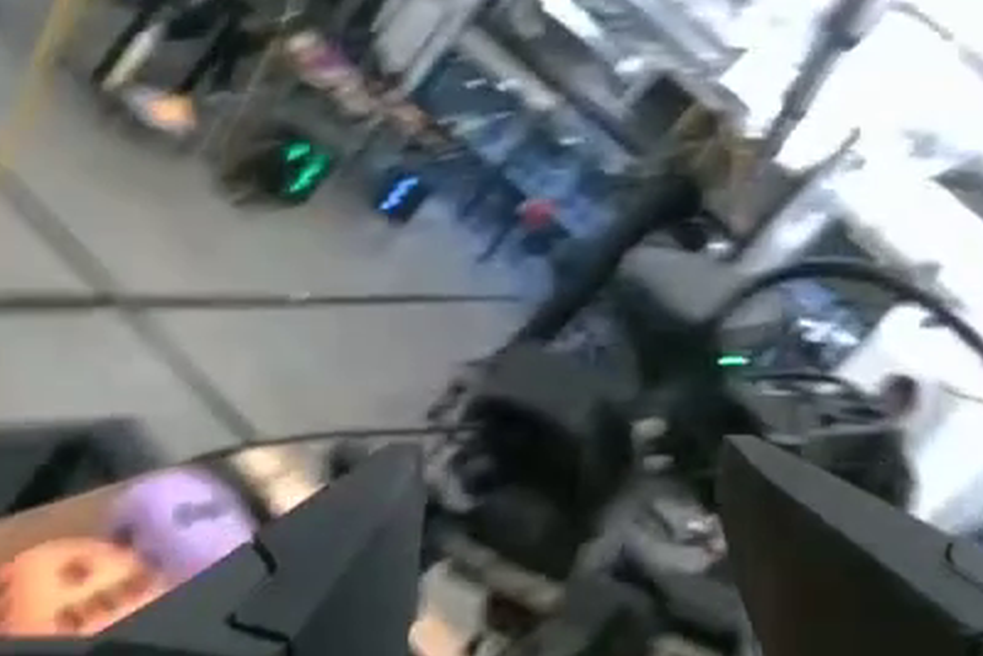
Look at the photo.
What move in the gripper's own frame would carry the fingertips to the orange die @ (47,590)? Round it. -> left 24 centimetres, down 21 centimetres, forward 23 centimetres
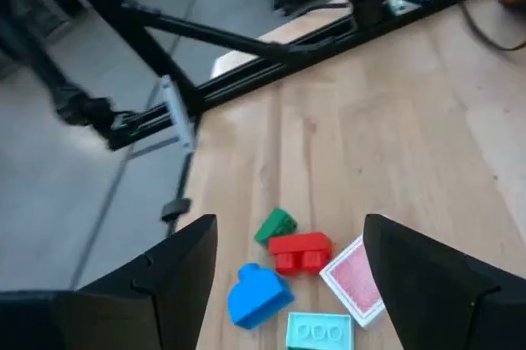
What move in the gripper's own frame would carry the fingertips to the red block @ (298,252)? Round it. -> right 3 centimetres, down 15 centimetres, forward 20 centimetres
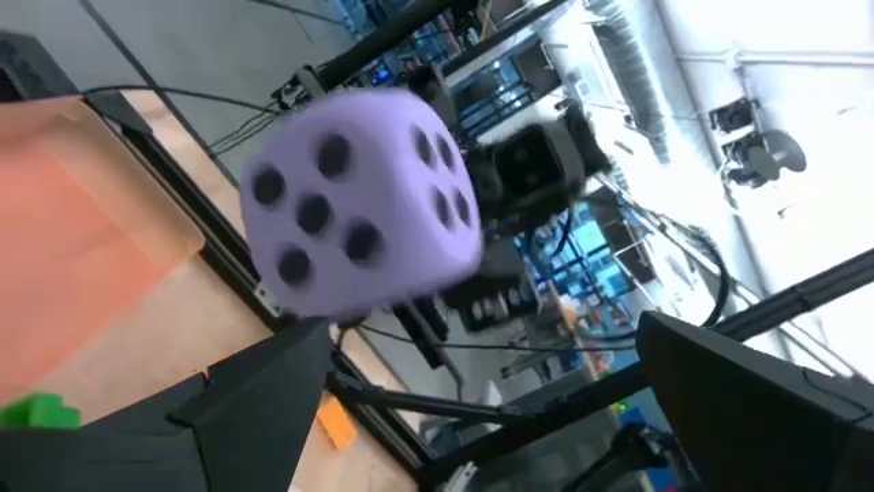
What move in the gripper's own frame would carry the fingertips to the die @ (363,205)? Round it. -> left 4 centimetres, up 2 centimetres, forward 6 centimetres
